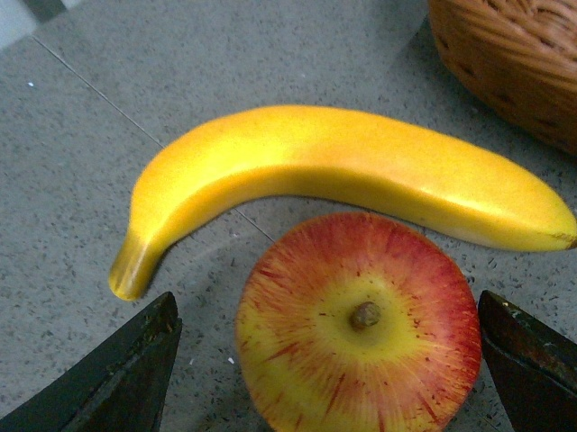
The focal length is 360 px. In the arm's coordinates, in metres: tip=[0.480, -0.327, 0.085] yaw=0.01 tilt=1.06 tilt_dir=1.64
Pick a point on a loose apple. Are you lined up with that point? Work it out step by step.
Loose apple: pixel (361, 325)
Spot straight below the gripper: (319, 296)
Offset right in the image: about 0.011 m
Offset up in the image: about -0.010 m
Image right, in the arm's axes = (cos(yaw), sin(yaw)) = (cos(0.01), sin(0.01)) = (1.000, 0.010)
Image up, in the arm's axes = (-sin(yaw), cos(yaw)) = (-0.010, 1.000)
Move = offset right * image right + offset up * image up = 0.011 * (1.000, 0.010) + (-0.010) * (-0.010, 1.000) = (0.011, -0.010) m
New position = tip + move = (0.480, -0.327) + (0.011, -0.010) = (0.491, -0.337) m
Distance to move = sqrt(0.011^2 + (-0.010)^2) = 0.015 m
Lined up (within 0.02 m)? 0.015 < 0.02, so yes
